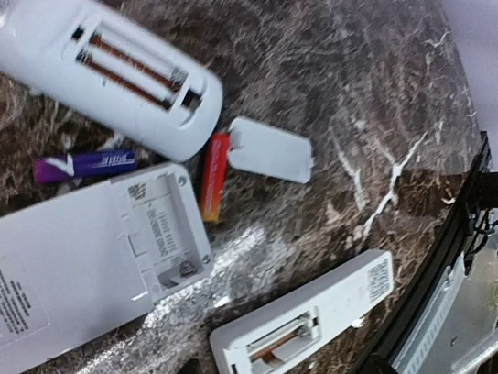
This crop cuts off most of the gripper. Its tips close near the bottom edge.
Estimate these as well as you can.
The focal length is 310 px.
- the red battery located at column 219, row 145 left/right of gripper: left
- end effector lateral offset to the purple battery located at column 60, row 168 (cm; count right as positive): -8.4
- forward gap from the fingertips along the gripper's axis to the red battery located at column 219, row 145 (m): 0.082
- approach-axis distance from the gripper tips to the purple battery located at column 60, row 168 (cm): 3.3
